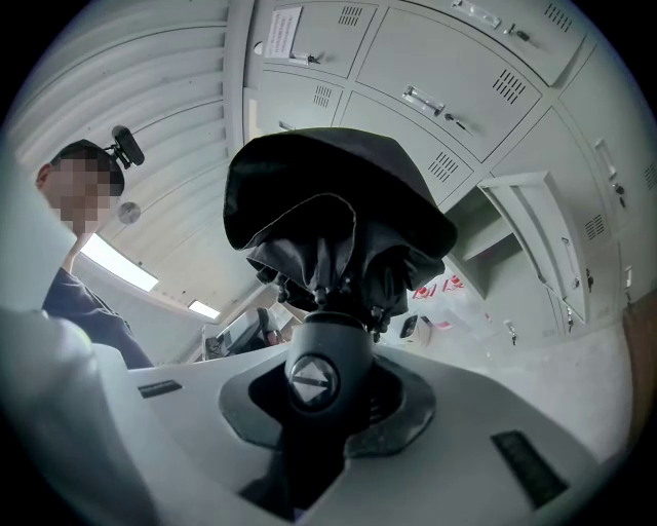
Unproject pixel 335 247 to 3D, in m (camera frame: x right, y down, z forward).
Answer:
(0.004, -0.009, 0.092)

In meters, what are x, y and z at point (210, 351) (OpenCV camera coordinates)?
(-0.182, 0.139, 0.186)

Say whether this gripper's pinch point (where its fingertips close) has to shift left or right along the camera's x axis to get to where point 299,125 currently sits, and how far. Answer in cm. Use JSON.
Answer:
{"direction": "left", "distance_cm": 10.9}

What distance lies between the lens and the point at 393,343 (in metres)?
1.464

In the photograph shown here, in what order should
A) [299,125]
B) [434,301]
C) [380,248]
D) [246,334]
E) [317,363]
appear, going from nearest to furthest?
[317,363], [380,248], [246,334], [299,125], [434,301]

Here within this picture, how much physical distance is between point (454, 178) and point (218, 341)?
0.638m

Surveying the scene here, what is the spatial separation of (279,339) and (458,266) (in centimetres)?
63.8

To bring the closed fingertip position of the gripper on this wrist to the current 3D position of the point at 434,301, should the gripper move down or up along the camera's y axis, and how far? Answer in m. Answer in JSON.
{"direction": "down", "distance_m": 0.213}

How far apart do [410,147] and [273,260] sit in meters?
0.488

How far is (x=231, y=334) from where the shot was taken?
17.9cm

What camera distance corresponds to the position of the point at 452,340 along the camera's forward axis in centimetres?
91.3

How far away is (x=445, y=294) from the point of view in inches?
32.94

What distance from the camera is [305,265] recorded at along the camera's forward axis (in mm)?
94

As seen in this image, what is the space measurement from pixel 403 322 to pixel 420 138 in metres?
1.490

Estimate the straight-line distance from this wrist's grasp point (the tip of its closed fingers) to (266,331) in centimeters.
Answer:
11.9

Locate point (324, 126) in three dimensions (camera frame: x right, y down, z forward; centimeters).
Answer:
(-1.4, -47.6, 44.3)

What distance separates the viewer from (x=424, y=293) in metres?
0.988

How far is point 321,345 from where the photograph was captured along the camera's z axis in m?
0.067

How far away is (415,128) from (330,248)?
1.539ft

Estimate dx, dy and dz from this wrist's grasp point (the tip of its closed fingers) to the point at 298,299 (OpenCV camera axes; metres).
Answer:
(-0.014, -0.027, -0.001)

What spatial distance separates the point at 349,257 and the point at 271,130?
82.0 centimetres

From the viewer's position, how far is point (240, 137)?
119.3 cm

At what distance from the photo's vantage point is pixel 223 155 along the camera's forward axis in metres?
1.321

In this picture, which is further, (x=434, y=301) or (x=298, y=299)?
(x=434, y=301)

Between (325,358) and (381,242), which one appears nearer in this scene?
(325,358)

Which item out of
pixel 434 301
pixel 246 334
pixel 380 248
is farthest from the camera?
pixel 434 301

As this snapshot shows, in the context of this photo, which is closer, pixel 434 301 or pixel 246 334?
pixel 246 334
